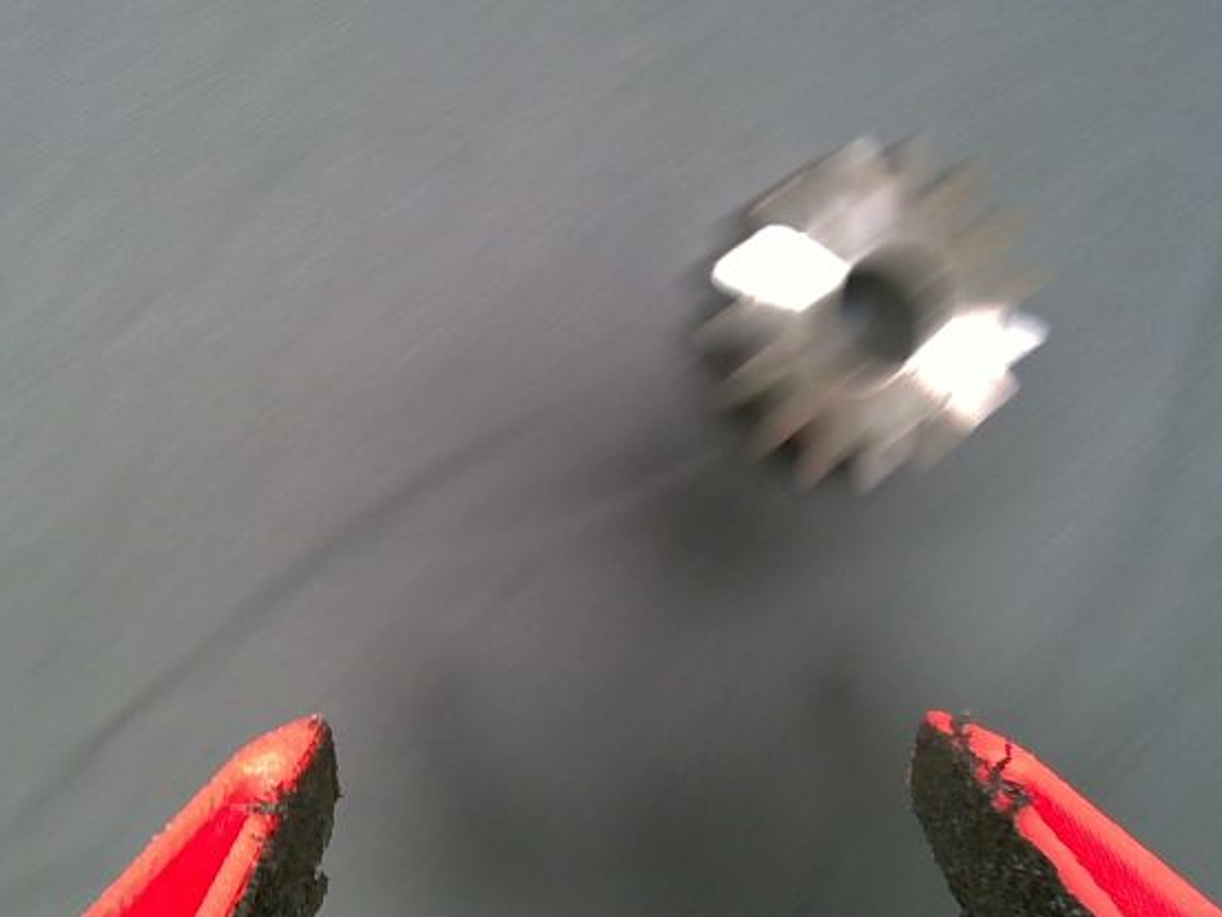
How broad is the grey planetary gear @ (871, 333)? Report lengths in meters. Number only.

0.050

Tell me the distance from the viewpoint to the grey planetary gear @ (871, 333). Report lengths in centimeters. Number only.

11.4

